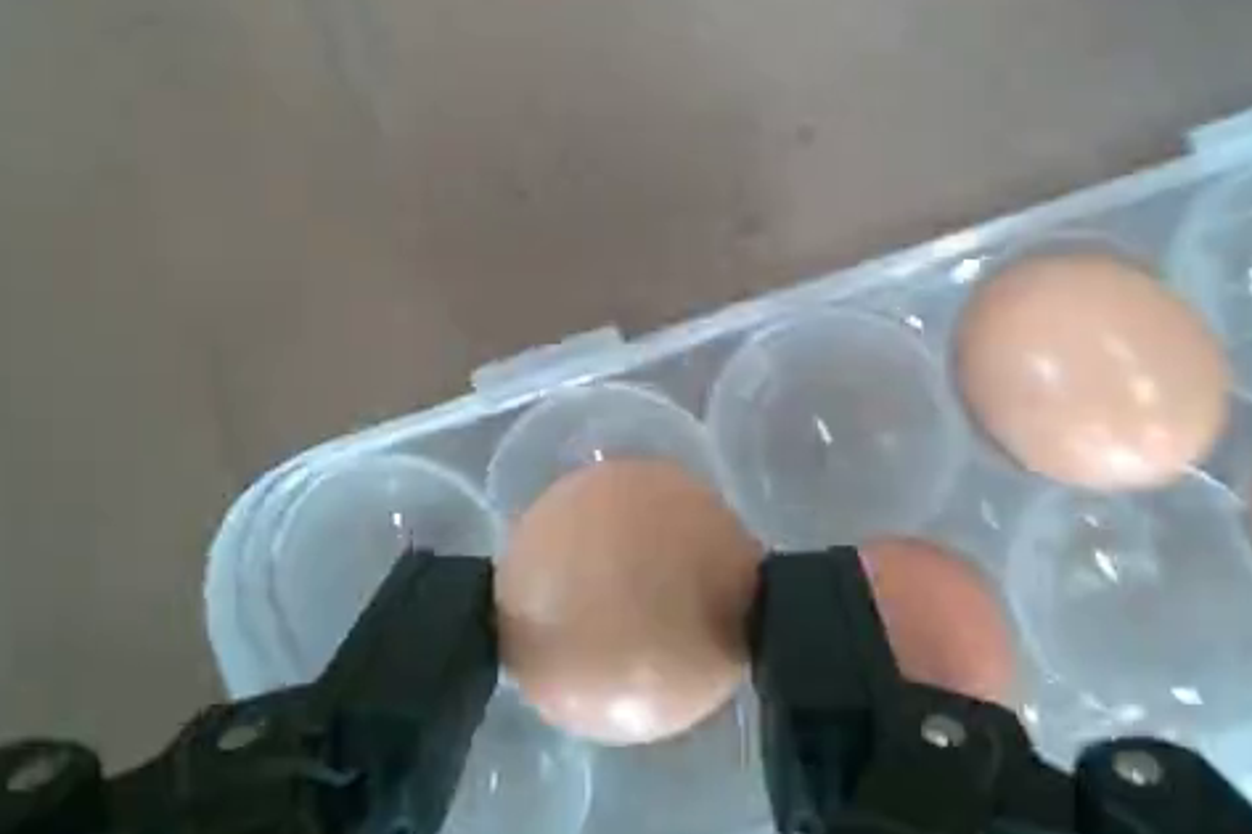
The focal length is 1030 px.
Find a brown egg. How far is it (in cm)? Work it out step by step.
Location: (626, 578)
Opposite edges: (616, 743), (634, 460)
Size in pixels = sqrt((634 - 616)^2 + (743 - 460)^2) = 284 px
Real size: about 3.4 cm
Depth = focal length * real size / size in pixels = 1030 * 3.4 / 284 = 12.3 cm
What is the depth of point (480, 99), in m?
0.229
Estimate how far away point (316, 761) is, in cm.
9.6
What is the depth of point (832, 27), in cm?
22.4
